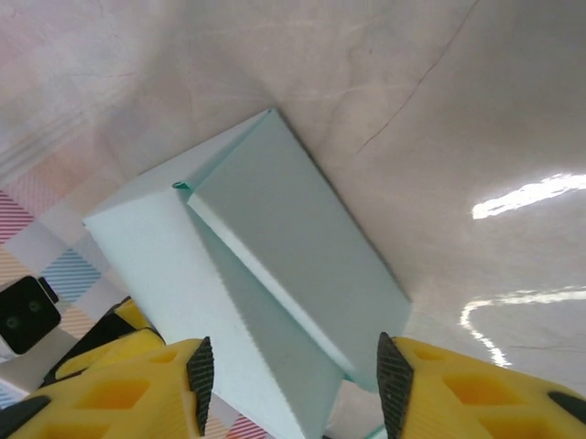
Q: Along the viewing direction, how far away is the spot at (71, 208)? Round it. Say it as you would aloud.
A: sixteen inches
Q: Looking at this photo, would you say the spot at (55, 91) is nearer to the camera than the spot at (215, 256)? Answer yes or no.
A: no
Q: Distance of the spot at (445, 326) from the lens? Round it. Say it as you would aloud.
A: six inches
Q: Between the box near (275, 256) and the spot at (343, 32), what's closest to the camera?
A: the spot at (343, 32)
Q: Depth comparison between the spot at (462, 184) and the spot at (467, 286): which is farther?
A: the spot at (467, 286)
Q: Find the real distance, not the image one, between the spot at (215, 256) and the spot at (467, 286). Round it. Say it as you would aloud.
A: three inches
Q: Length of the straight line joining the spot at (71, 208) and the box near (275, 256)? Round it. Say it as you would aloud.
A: sixteen inches
